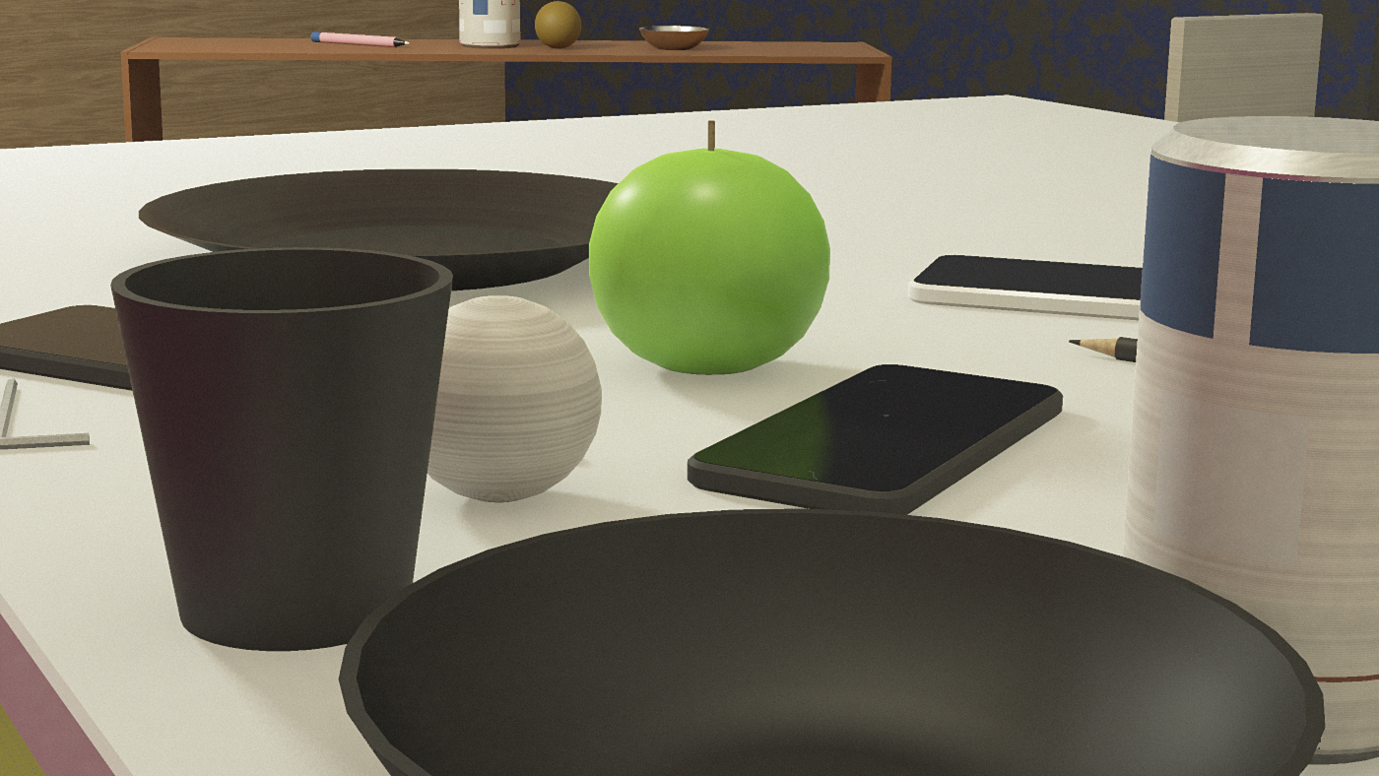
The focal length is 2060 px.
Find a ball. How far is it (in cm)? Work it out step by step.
Location: (511, 400)
Endpoints: (506, 501), (532, 303)
Span in the image = sqrt((532 - 506)^2 + (501 - 303)^2) = 200 px
True span ≈ 5.4 cm
Distance from the camera = focal length * true span / span in the image = 2060 * 5.4 / 200 = 55.6 cm
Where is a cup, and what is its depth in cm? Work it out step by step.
Location: (286, 431)
Endpoints: (145, 449), (429, 449)
Span in the image = 429 - 145 = 284 px
True span ≈ 6.3 cm
Distance from the camera = focal length * true span / span in the image = 2060 * 6.3 / 284 = 45.7 cm
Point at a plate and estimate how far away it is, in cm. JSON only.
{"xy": [400, 218], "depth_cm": 98.3}
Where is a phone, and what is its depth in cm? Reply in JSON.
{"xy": [876, 440], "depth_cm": 60.7}
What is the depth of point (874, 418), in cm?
63.2
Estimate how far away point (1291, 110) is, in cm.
388.3
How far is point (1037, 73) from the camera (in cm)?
428.6
